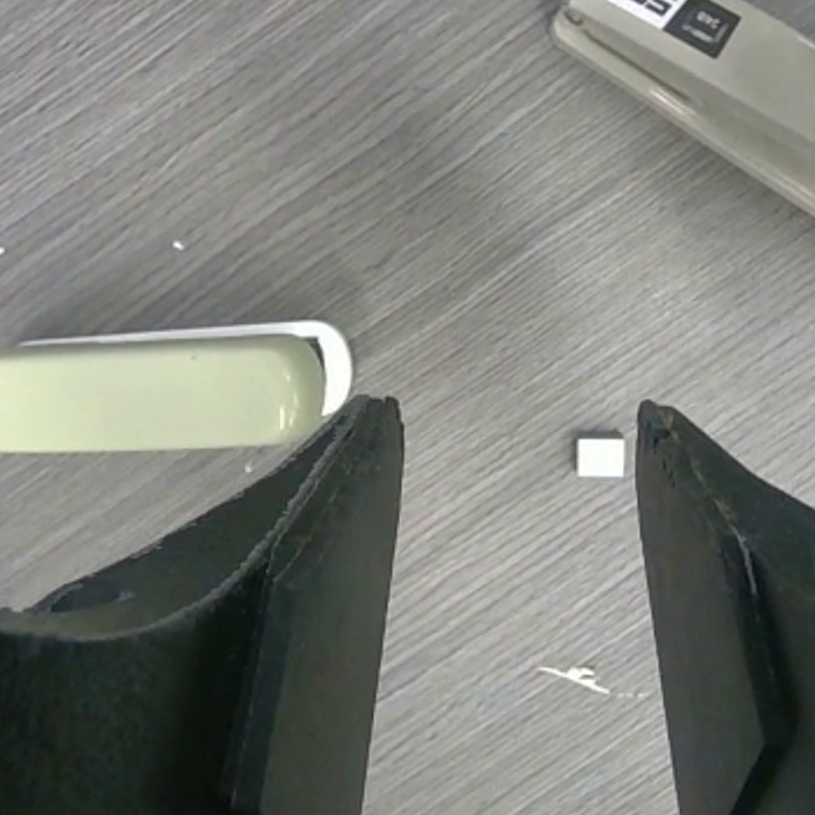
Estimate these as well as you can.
Input: How far ahead of the fingertips is the pale bar, measured along the gripper's pointing direction (centimetres)? No need to be exact. Tell me briefly.
Output: 5 cm more.
Input: left or right to line up w/ the pale bar? Tell me briefly.
Output: That's left.
